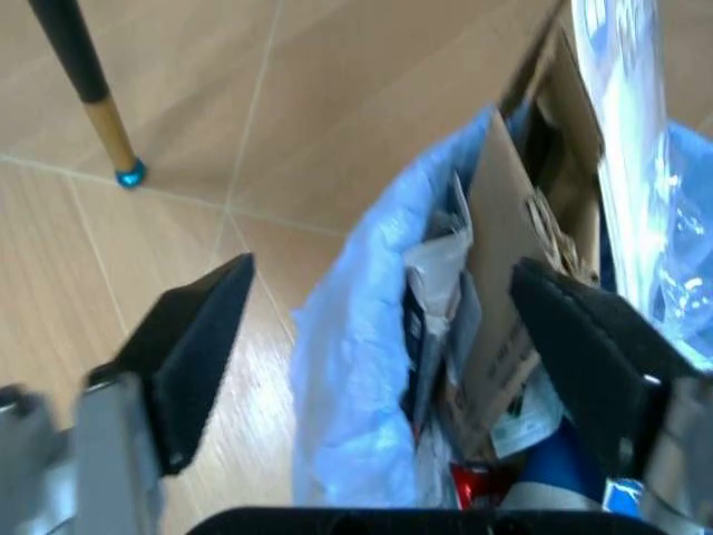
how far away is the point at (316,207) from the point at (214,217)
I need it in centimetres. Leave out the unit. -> 12.8
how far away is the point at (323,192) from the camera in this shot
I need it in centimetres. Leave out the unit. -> 46.9
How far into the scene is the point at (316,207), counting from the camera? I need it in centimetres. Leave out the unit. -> 46.2
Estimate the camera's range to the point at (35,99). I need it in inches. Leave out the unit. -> 18.9
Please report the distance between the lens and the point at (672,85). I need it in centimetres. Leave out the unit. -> 56.0
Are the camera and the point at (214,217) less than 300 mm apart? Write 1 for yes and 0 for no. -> 0
